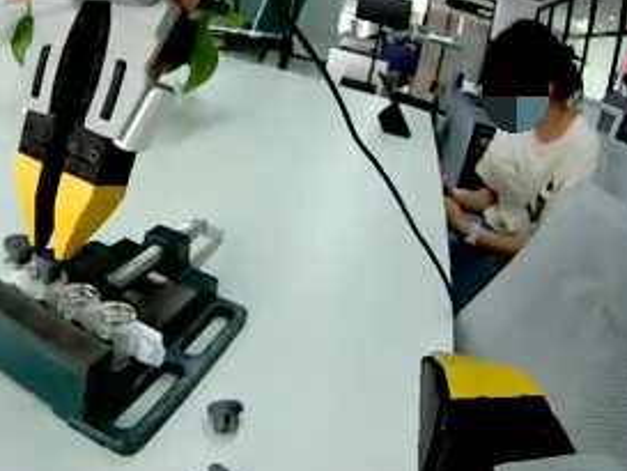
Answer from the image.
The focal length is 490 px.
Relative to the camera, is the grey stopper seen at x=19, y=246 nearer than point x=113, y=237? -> yes
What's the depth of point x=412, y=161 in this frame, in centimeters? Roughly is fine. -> About 92 cm.
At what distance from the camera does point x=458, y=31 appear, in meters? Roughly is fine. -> The depth is 5.25 m.
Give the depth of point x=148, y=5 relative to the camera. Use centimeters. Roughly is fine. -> Approximately 17 cm.
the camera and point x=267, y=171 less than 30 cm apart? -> no
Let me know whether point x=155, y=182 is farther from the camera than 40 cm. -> yes
